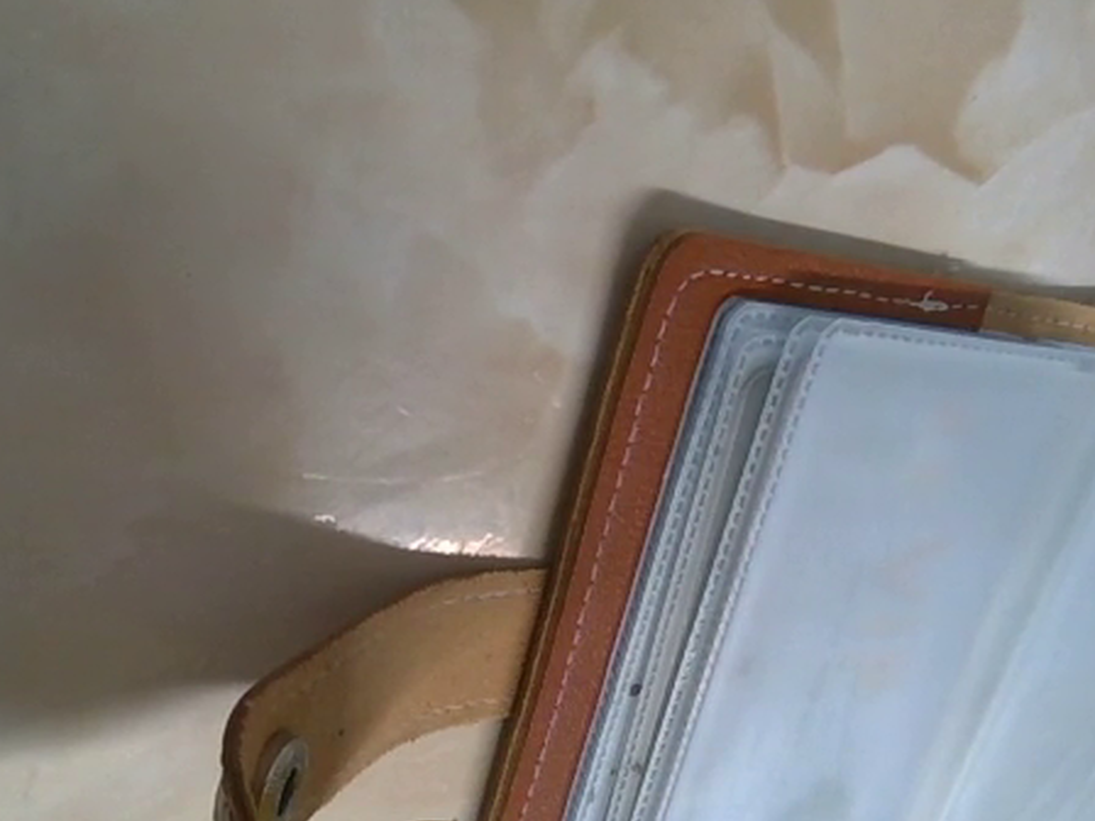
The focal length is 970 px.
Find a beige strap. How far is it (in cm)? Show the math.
Pixel: (433, 660)
Edges: (216, 811), (541, 590)
Size in pixels = sqrt((541 - 216)^2 + (811 - 590)^2) = 393 px
Real size ≈ 4.6 cm
Distance = focal length * real size / size in pixels = 970 * 4.6 / 393 = 11.4 cm
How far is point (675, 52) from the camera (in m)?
0.096
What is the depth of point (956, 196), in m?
0.122
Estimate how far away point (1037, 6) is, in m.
0.114
